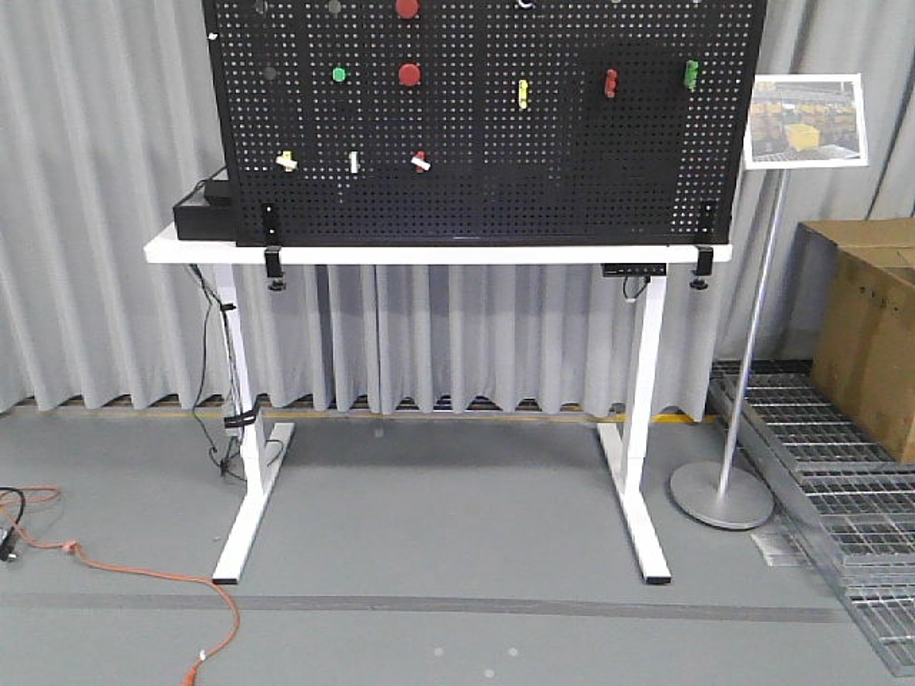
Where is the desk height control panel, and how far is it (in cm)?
(621, 267), 139.8 cm
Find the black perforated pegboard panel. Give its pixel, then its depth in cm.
(368, 123), 132.0 cm
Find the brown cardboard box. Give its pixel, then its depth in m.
(849, 299), 1.946 m
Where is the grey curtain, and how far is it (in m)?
(105, 103), 2.053 m
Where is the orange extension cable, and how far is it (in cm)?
(73, 546), 187.3 cm
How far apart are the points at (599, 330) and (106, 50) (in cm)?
166.0
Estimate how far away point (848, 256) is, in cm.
198.7
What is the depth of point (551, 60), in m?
1.271
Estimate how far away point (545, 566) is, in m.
1.789
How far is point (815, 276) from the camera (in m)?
2.330
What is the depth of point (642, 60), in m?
1.259
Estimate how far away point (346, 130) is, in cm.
131.2
